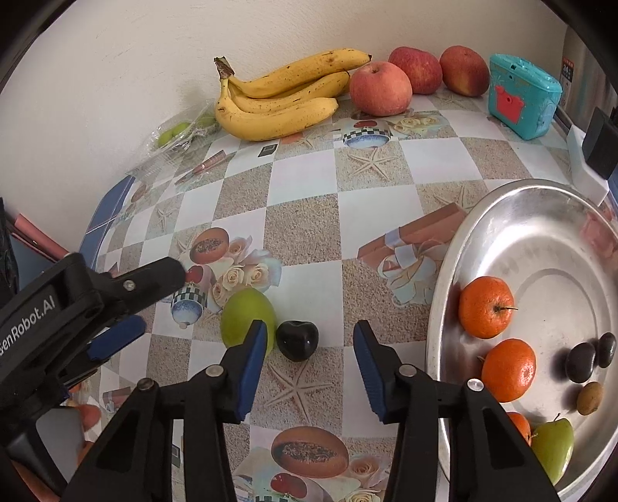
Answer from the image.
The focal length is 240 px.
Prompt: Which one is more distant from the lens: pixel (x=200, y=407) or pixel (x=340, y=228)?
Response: pixel (x=340, y=228)

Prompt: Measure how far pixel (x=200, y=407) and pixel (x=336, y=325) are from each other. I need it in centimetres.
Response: 11.0 centimeters

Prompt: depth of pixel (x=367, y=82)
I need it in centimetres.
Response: 19.0 centimeters

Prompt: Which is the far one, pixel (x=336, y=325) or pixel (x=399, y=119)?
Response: pixel (x=399, y=119)

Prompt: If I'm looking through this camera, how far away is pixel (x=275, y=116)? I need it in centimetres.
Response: 23.9 centimeters

